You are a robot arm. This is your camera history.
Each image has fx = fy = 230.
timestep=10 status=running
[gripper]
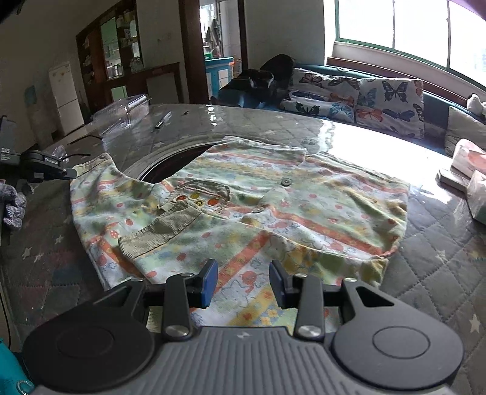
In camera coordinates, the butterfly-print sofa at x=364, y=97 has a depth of 140.2cm.
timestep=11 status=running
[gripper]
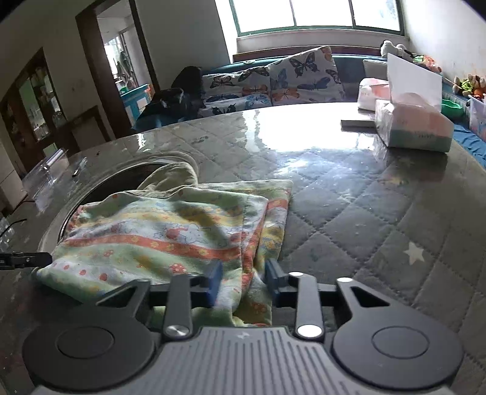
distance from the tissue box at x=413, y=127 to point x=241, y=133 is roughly 30.0cm
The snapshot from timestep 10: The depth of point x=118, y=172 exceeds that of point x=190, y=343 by 30.6cm.
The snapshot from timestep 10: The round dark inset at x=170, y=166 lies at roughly 37.1cm from the camera.
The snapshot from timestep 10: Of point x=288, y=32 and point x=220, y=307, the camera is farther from point x=288, y=32.
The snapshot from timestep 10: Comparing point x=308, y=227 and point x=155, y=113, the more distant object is point x=155, y=113.
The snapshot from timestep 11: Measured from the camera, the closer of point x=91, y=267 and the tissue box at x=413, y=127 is point x=91, y=267.
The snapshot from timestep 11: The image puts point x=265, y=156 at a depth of 32.0cm.
